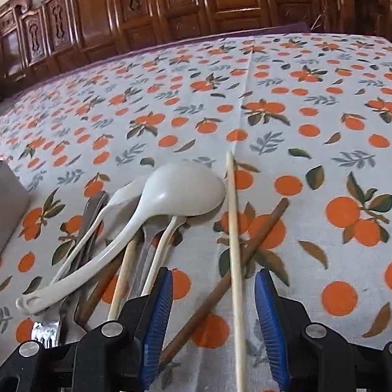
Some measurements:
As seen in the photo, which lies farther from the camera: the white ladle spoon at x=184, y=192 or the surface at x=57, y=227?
the surface at x=57, y=227
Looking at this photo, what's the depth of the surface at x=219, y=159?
approx. 24.1 cm
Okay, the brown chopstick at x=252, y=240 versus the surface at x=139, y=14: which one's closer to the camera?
the brown chopstick at x=252, y=240
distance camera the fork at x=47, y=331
approx. 14.8 cm
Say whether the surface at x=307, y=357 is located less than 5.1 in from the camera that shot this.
yes
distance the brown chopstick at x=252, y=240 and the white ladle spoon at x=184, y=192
approx. 5.5 cm
